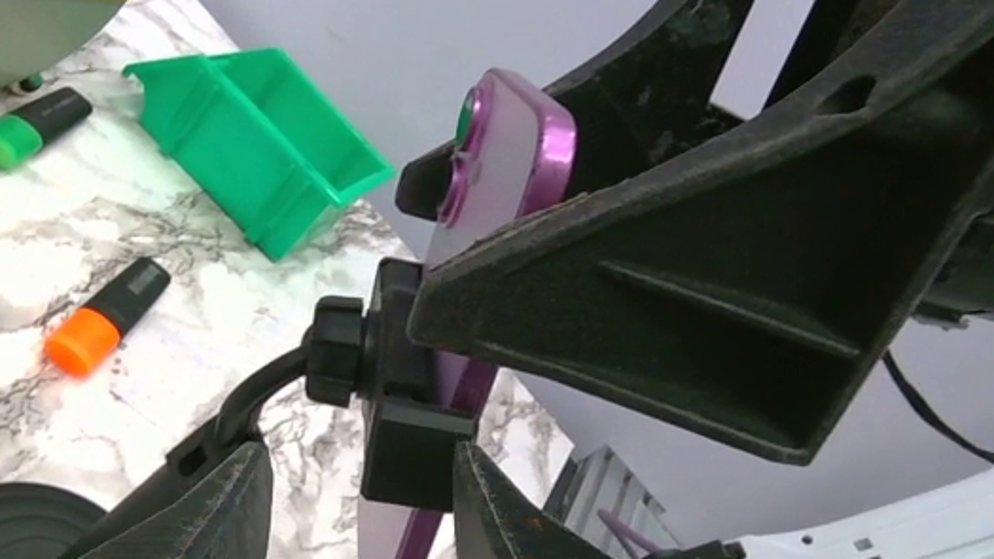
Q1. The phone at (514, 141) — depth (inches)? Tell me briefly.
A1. The depth of the phone at (514, 141) is 6 in.

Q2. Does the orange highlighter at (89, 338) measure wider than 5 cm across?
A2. no

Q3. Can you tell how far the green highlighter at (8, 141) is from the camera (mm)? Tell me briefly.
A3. Relative to the camera, the green highlighter at (8, 141) sits at a depth of 425 mm.

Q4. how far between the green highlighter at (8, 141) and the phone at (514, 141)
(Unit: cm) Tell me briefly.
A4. The distance separating the green highlighter at (8, 141) and the phone at (514, 141) is roughly 38 cm.

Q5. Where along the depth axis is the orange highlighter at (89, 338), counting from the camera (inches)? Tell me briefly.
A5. The orange highlighter at (89, 338) has a depth from the camera of 15 in.

